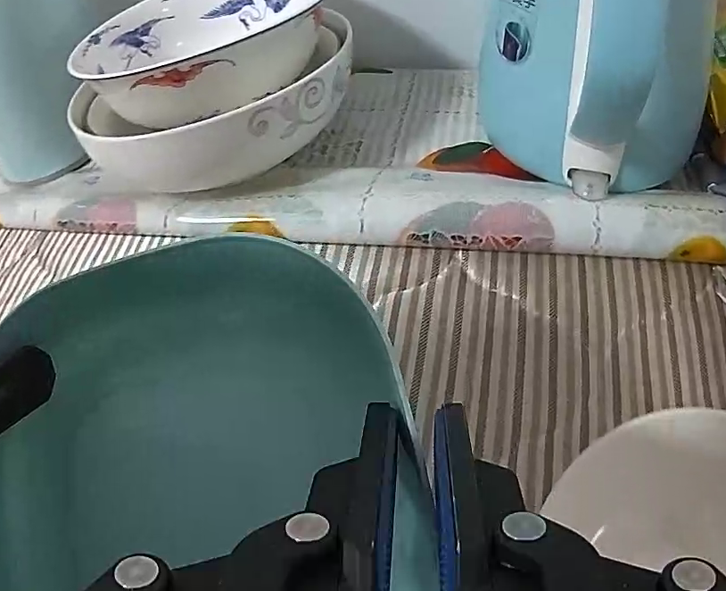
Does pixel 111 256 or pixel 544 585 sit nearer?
pixel 544 585

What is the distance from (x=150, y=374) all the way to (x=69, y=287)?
35 millimetres

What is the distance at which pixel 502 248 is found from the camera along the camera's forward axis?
0.279m

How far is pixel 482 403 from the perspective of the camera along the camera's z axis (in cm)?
24.2

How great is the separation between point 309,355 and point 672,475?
0.140 meters

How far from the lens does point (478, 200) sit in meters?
0.277

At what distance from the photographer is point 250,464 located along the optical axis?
0.139 m

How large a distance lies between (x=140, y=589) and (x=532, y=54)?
276 millimetres

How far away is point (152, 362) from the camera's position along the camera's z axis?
0.151 metres

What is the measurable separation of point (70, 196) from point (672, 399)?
389 millimetres

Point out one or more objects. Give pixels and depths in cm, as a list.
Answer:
- white bowl (717,503): 16.7 cm
- teal plate (191,440): 14.4 cm

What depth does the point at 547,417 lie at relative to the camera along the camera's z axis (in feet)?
0.759

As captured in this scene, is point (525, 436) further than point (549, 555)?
Yes

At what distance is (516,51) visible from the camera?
0.856 ft

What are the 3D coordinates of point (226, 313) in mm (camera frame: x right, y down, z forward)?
(-37, 5, 147)

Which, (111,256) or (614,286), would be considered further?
(111,256)

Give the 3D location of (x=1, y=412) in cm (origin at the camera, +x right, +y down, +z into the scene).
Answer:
(-10.2, 3.3, 12.7)

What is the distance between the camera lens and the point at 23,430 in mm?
147
